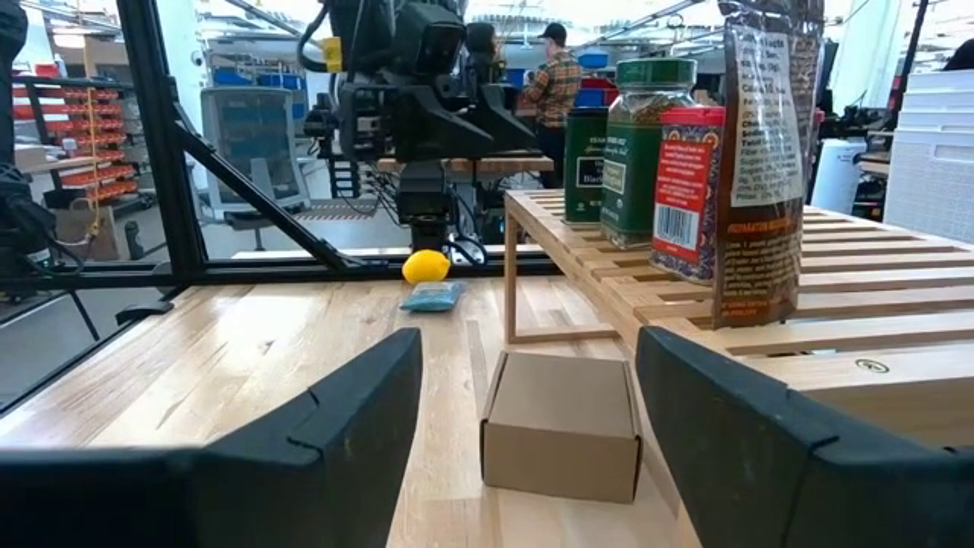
Q: Measured horizontally, which side edge of the photo is a shorter distance from the green jar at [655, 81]: right or left?
A: right
Q: Sliding the camera sideways to get the green jar out of the shot quickest, which way should it move, right or left?
A: left
